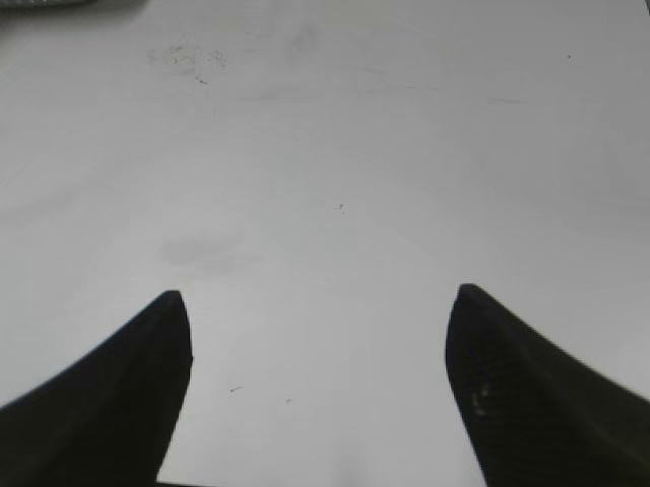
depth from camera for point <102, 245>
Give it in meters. 0.338 m
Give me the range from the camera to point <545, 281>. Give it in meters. 0.342 m
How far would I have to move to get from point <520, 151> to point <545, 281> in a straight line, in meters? 0.112 m
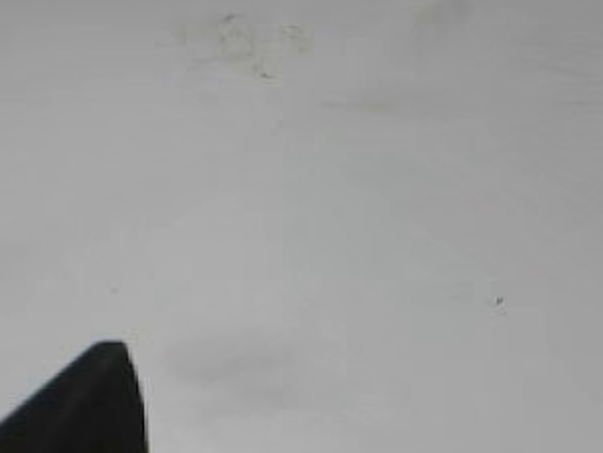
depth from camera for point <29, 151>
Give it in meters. 0.442 m
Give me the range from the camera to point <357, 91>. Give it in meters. 0.458 m
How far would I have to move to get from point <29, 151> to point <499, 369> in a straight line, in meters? 0.223 m
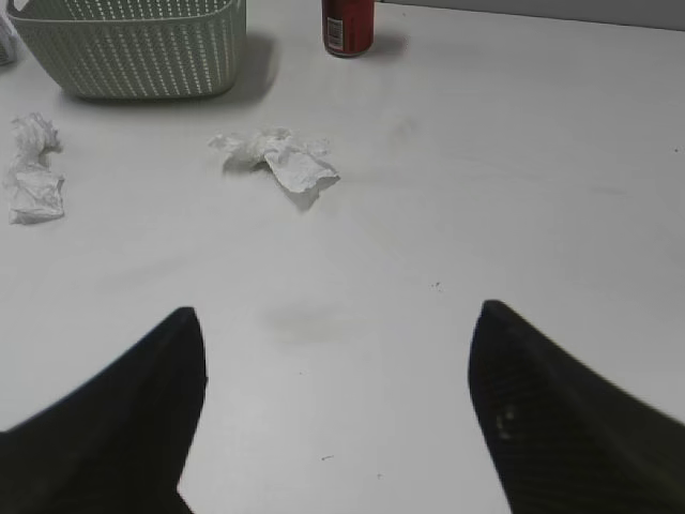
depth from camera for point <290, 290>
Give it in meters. 0.385 m
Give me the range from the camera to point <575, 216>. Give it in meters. 0.423 m
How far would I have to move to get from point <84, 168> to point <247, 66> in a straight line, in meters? 0.200 m
